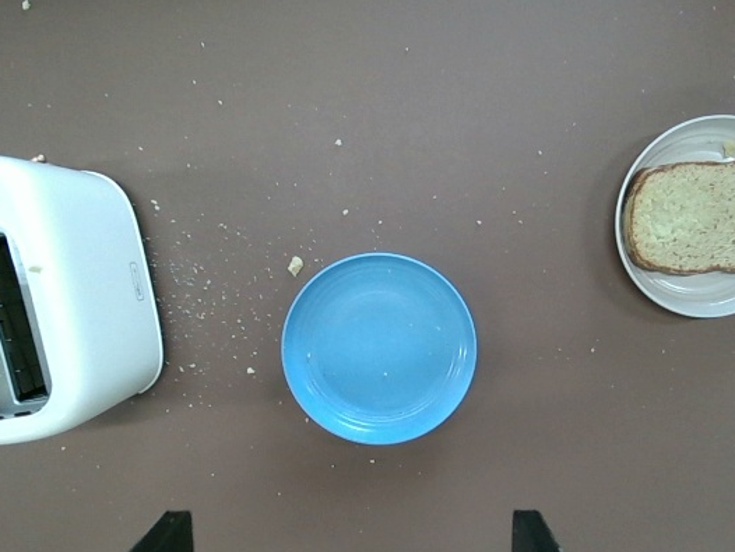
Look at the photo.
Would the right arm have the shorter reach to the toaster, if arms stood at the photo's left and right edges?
No.
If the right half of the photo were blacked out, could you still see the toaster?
Yes.
